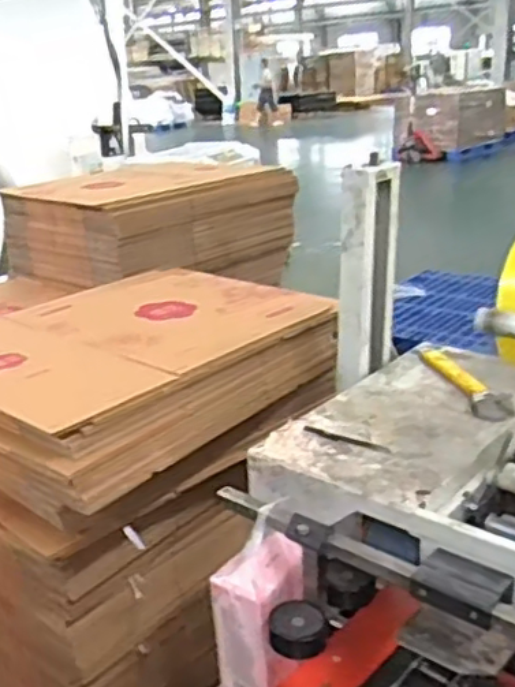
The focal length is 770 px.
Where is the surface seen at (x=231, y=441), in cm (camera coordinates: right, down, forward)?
(-4.6, 17.1, 133.9)

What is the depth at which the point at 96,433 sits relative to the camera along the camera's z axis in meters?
1.08

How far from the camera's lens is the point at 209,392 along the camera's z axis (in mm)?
1260

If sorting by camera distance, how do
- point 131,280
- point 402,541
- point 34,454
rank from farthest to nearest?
point 131,280, point 34,454, point 402,541

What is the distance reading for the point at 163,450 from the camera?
119.5cm

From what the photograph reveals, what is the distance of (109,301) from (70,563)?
599mm

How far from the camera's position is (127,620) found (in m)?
1.32

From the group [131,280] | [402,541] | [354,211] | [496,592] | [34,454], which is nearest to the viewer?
[496,592]

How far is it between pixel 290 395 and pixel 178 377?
29.1 cm

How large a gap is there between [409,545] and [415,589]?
0.255 ft

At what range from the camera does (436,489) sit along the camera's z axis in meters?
0.99

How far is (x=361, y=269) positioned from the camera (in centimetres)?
126.5

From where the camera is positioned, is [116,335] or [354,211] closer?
[354,211]

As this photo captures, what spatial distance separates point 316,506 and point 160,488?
1.029 feet

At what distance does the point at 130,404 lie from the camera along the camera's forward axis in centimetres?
112.9

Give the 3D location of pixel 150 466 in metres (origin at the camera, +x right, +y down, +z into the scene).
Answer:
(-0.164, 0.190, 1.173)

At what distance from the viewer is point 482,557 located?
2.902ft

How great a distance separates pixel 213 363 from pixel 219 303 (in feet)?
0.92

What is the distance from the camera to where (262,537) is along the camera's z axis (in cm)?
103.1

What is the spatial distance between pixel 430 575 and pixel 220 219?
4.151 ft

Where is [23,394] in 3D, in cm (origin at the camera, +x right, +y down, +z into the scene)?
(-36.2, 7.8, 116.5)

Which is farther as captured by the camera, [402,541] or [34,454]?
[34,454]

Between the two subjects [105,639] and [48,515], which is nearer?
[48,515]
